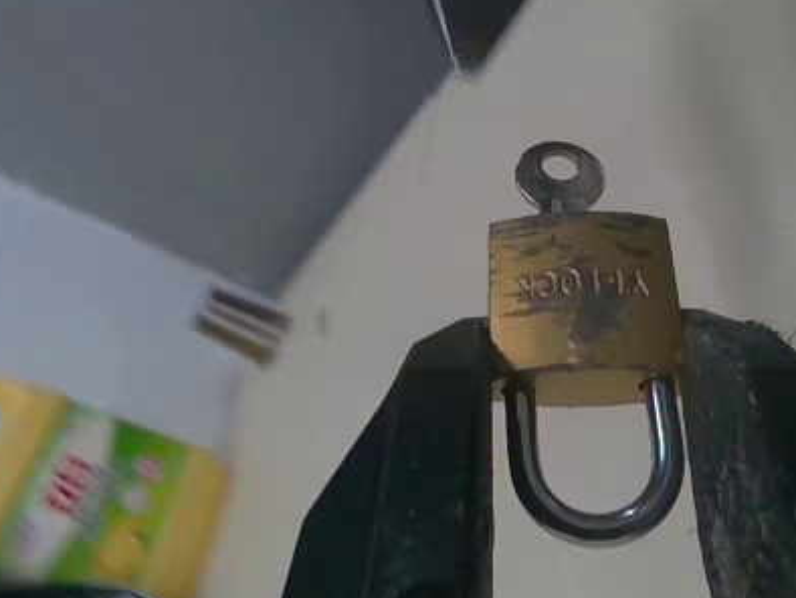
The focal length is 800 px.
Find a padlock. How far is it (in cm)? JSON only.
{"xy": [584, 306], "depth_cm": 9.4}
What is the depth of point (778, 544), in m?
0.07
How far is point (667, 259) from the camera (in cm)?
9.7
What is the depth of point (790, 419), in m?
0.07
